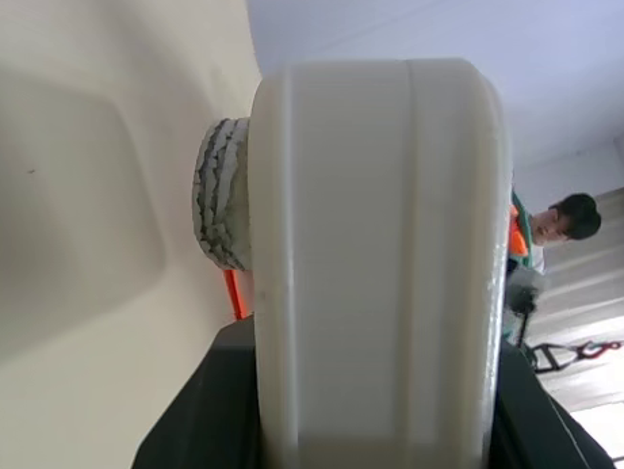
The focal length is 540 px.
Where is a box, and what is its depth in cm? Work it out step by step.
Position in the image: (376, 307)
Endpoints: (256, 338), (498, 338)
Apparent size = 498 − 256 = 242 px
Physical size ≈ 2.8 cm
Distance from the camera = focal length × physical size ÷ apparent size = 540 × 2.8 ÷ 242 = 6.2 cm
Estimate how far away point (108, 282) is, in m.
0.216
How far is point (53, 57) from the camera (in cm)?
21.6
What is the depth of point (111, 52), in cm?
26.2
